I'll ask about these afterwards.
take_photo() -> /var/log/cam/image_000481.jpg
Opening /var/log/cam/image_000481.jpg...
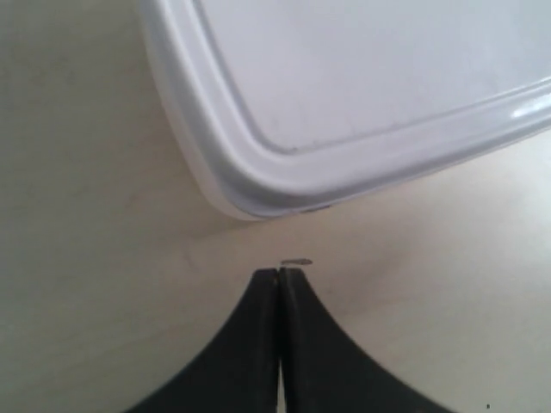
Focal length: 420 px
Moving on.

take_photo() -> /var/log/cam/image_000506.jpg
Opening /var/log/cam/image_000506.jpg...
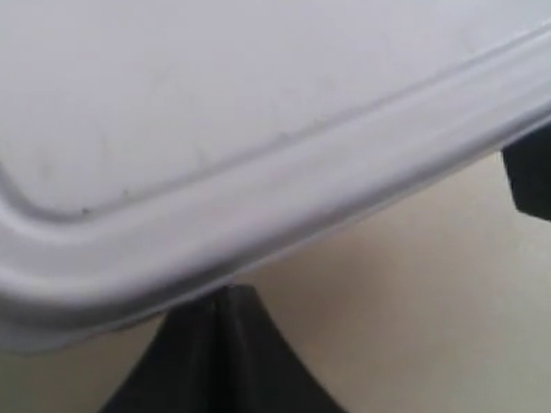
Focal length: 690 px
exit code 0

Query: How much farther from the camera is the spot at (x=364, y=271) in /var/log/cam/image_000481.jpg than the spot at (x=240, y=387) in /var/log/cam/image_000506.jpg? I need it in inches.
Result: 3.8 in.
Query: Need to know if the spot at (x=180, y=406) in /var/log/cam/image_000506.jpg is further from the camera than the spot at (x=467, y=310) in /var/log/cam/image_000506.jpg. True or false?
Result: False.
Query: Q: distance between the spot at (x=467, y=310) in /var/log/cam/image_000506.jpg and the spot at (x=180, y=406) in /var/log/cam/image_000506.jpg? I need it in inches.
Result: 4.9 in.
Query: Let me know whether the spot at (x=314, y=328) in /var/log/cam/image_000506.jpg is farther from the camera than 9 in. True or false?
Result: False.
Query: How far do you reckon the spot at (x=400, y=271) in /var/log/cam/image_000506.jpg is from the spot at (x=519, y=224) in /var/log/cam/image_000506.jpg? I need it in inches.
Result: 1.6 in.
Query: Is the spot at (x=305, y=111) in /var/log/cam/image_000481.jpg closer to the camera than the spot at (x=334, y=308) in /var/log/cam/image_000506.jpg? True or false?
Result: True.
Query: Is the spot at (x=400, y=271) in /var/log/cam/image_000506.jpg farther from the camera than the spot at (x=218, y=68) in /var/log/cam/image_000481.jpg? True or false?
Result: True.
